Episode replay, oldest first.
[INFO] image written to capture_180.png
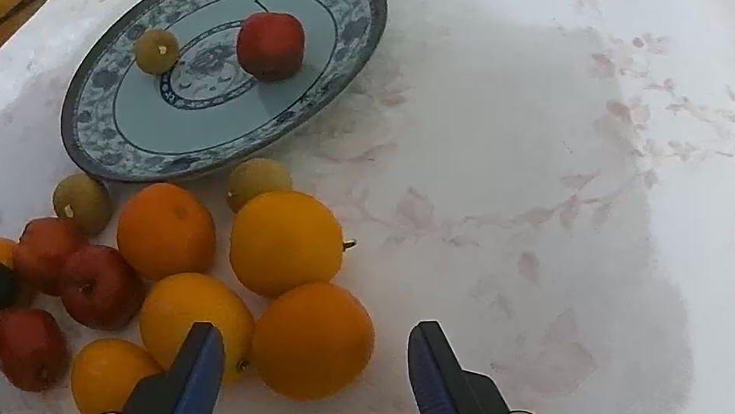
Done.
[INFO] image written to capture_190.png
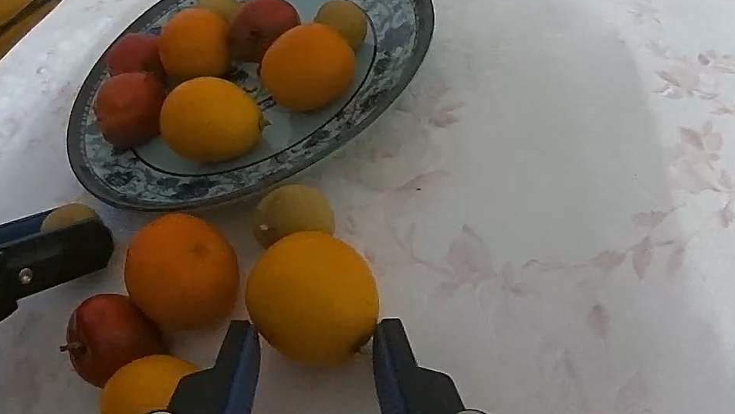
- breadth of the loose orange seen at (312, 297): 3.5 cm
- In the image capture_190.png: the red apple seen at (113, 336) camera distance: 12.7 cm
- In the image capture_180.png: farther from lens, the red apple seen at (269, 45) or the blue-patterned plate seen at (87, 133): the blue-patterned plate
